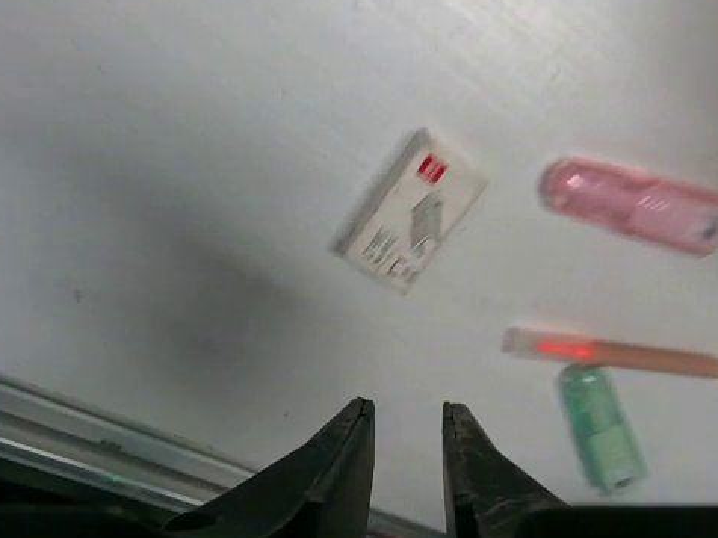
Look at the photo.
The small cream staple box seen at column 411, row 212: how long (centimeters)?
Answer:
5.7 centimeters
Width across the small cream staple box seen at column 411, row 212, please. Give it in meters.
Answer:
0.034 meters
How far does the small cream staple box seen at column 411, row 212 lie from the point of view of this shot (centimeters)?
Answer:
23.1 centimeters
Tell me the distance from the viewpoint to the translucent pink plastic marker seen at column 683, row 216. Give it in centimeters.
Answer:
24.8 centimeters
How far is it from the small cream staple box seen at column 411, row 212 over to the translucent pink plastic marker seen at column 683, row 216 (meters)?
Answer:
0.115 meters
